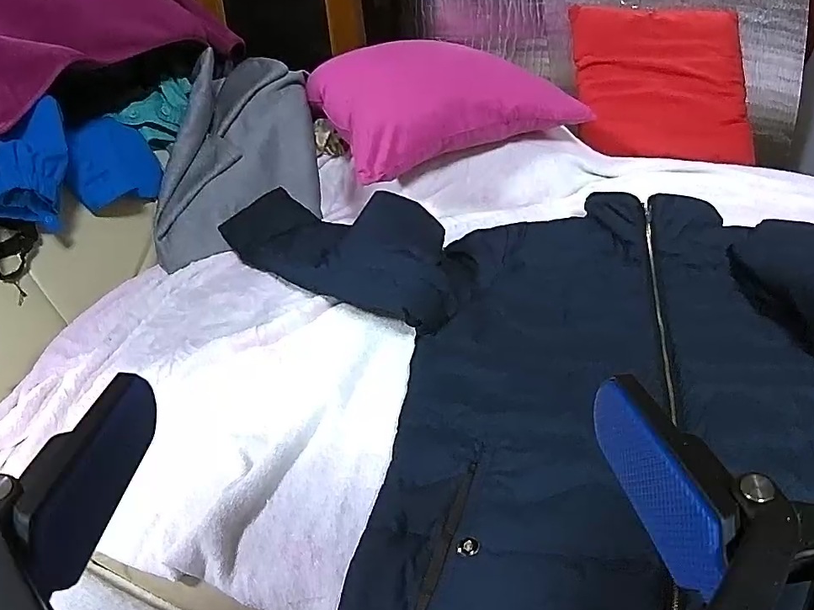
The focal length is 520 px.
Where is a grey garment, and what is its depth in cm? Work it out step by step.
Location: (243, 143)
Endpoints: (169, 156), (318, 182)
Size in pixels = sqrt((318 - 169)^2 + (182 - 156)^2) = 151 px
Real size ≈ 24.2 cm
Distance from the camera = focal length * real size / size in pixels = 520 * 24.2 / 151 = 83.3 cm
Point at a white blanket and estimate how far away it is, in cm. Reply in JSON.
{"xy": [280, 386], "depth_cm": 47.0}
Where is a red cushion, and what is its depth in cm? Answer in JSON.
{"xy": [664, 86], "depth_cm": 90.7}
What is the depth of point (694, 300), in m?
0.466
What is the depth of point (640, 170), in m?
0.802
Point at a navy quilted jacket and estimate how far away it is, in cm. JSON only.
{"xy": [509, 607], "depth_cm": 25.6}
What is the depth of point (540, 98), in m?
0.754
